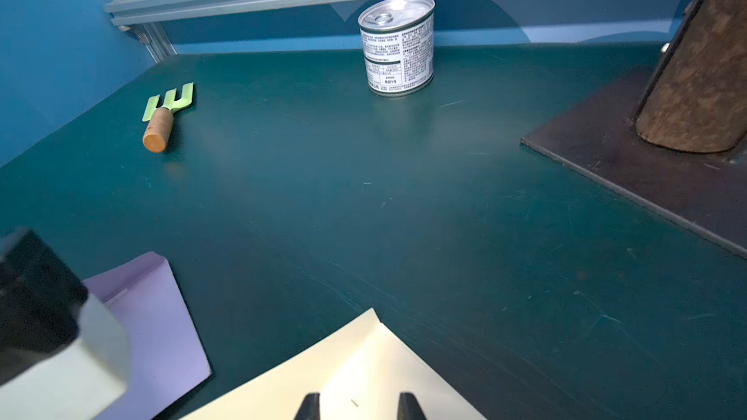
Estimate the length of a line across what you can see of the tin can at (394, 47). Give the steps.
True span ≈ 7.7 cm
Edge pixels: (362, 47), (433, 47)
Span in pixels = 433 - 362 = 71 px
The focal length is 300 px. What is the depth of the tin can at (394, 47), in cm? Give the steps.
Depth = focal length · true span / span in pixels = 300 · 7.7 / 71 = 32.5 cm
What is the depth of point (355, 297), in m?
0.191
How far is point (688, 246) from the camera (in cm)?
17.3
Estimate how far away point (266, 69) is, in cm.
46.6
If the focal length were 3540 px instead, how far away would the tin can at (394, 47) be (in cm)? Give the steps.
Depth = focal length · true span / span in pixels = 3540 · 7.7 / 71 = 383.9 cm
